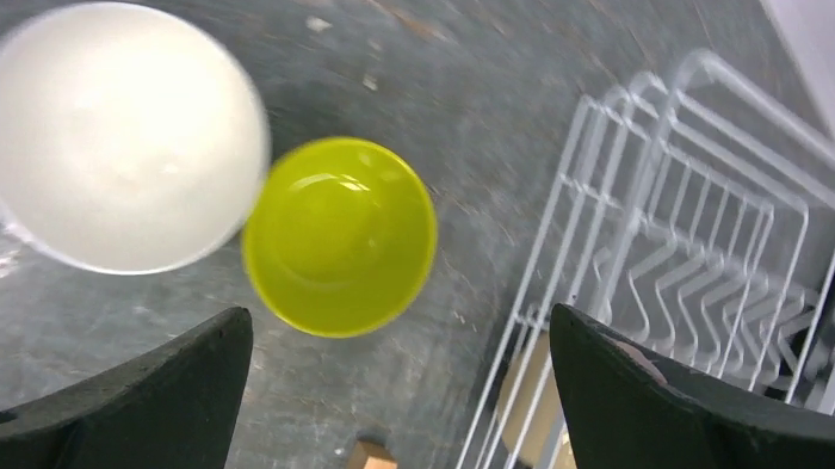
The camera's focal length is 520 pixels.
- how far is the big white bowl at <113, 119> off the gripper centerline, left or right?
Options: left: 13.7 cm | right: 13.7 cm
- left: 13.7 cm
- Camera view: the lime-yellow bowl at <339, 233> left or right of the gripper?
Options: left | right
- left
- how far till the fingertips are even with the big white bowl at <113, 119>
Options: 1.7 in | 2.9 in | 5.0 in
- 5.0 in
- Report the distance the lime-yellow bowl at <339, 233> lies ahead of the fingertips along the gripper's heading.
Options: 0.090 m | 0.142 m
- 0.142 m
